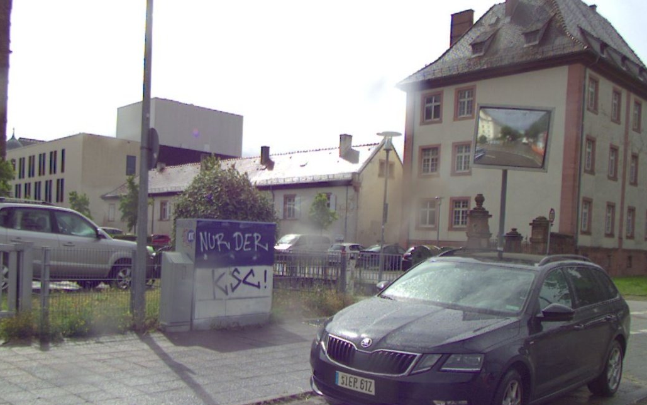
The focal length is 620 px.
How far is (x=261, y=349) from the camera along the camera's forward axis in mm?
7871

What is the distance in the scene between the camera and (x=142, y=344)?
755 cm

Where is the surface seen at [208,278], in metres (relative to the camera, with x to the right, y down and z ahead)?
(-1.74, 1.09, 9.22)

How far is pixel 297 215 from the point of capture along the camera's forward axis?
49506 millimetres

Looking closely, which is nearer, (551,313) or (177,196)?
(551,313)

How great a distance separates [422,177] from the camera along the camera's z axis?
4248 cm

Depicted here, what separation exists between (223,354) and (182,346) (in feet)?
2.34

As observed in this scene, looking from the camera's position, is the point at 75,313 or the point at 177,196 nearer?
the point at 75,313

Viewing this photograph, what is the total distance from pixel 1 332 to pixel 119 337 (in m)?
1.49

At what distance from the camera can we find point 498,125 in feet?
129

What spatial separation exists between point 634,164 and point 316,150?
2207cm

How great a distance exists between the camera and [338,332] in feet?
17.7

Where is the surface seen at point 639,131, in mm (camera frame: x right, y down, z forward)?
(19465, -4096, 43651)

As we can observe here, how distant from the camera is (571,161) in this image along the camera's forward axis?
120ft

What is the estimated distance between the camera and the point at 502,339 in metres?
5.22

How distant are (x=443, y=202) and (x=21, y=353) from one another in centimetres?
3655

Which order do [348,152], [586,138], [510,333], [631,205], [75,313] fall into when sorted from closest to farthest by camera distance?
[510,333] → [75,313] → [586,138] → [631,205] → [348,152]

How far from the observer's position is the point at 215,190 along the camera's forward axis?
12.8 m

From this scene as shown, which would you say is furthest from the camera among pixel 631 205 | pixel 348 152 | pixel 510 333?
pixel 348 152

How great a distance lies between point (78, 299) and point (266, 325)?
3.11 meters

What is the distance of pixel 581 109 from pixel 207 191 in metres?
28.9

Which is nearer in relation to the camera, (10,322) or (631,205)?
(10,322)

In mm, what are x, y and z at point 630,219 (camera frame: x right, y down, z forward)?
(18724, 1167, 42674)
